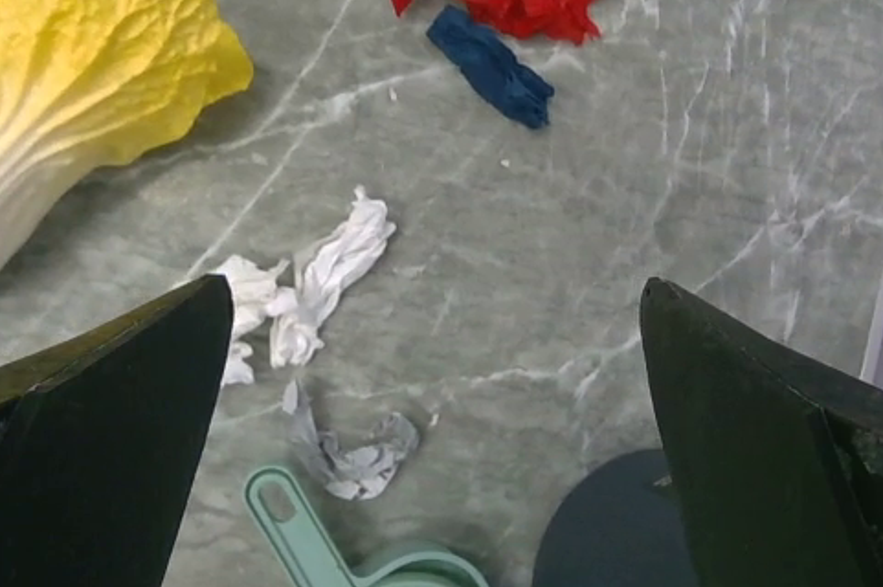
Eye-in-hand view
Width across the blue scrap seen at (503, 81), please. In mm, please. 31 mm
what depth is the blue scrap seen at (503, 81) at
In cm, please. 42.0 cm
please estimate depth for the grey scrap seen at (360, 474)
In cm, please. 37.8 cm
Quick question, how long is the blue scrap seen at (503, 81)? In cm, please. 8.8 cm
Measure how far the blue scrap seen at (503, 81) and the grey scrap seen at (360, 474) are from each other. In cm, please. 23.1 cm
